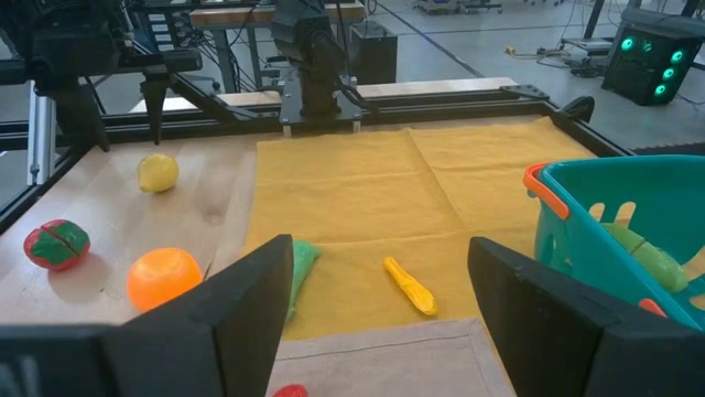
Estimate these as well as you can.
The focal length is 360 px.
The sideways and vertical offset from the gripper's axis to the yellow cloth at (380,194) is 2 centimetres right and 9 centimetres down.
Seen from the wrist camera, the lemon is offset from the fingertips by 23 centimetres left.
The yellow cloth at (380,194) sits 30 centimetres from the gripper's fingertips.
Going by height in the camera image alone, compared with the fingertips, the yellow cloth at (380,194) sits higher.
